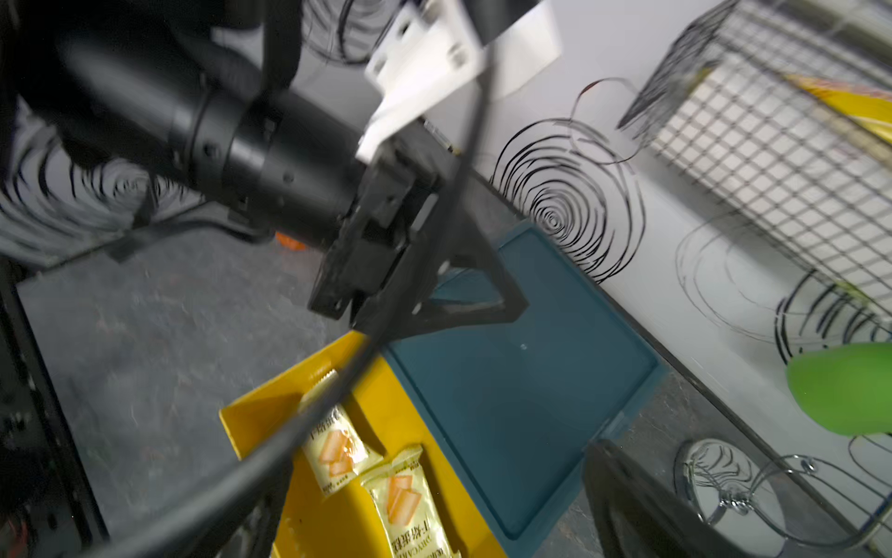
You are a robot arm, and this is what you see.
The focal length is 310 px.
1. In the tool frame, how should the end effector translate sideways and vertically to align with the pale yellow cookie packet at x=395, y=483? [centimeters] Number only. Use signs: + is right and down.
-3.5, 15.9
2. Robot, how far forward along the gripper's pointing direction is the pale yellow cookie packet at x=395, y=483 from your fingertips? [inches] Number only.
3.6
